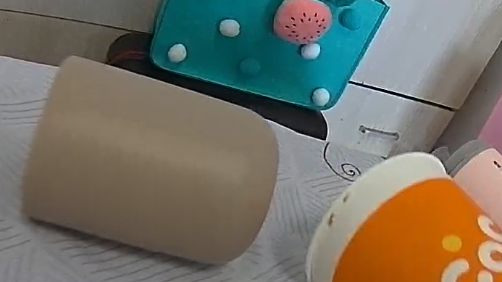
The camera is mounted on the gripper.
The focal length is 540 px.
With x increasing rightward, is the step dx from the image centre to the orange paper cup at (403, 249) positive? Yes.
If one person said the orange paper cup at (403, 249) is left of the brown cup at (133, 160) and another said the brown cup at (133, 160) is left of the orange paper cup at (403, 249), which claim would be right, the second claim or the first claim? The second claim.
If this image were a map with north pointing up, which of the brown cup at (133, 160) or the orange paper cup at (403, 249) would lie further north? The brown cup.
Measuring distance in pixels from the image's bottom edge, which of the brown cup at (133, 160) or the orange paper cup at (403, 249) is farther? The brown cup.
